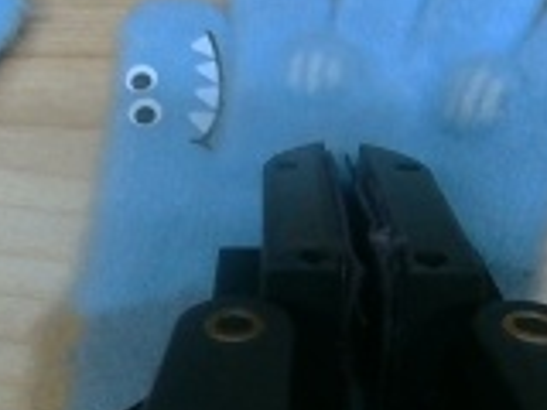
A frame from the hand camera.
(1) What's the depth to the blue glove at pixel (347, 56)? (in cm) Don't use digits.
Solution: Eleven centimetres
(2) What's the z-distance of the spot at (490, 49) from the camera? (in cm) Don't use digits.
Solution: Eleven centimetres
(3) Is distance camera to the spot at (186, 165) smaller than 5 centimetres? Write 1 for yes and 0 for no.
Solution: 0
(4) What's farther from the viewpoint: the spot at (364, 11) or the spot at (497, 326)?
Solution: The spot at (364, 11)
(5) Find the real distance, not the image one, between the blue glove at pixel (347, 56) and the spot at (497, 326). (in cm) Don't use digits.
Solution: Five centimetres
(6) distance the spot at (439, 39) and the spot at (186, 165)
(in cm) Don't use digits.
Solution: Four centimetres
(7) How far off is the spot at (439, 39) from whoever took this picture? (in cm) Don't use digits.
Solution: Eleven centimetres
